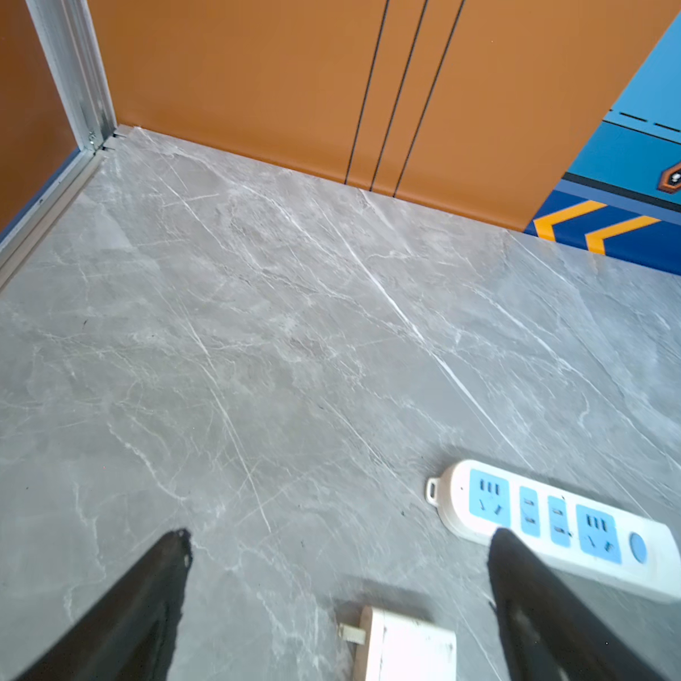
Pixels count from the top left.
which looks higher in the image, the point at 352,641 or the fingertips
the fingertips
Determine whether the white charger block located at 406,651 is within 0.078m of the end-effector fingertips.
nope
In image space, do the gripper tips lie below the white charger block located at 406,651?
nope
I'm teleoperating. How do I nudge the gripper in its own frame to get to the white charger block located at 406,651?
4.0cm to the right, 17.8cm down and 6.3cm forward
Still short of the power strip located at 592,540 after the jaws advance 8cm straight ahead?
yep
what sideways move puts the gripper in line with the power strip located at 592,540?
19.2cm to the right
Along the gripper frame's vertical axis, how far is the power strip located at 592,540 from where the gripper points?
17.5cm down
